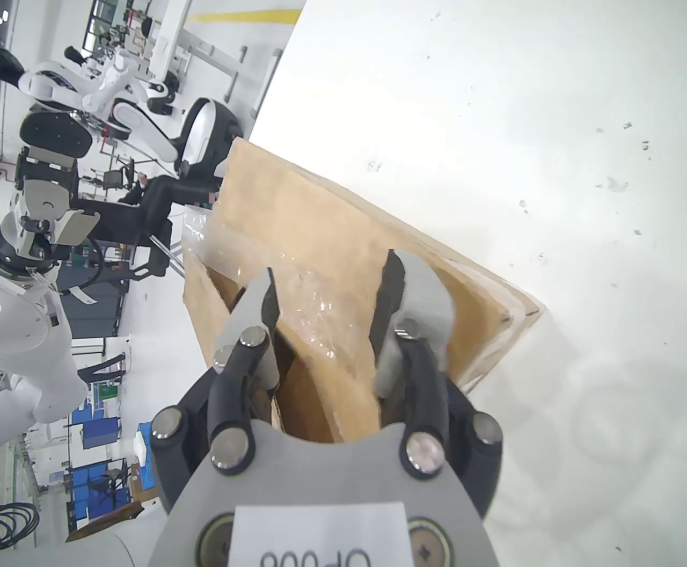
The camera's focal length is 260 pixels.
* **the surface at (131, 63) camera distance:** 136.6 centimeters
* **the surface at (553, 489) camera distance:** 19.1 centimeters
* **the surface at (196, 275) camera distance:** 29.5 centimeters
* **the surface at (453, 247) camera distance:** 26.3 centimeters
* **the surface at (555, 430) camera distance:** 19.4 centimeters
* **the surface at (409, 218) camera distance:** 30.2 centimeters
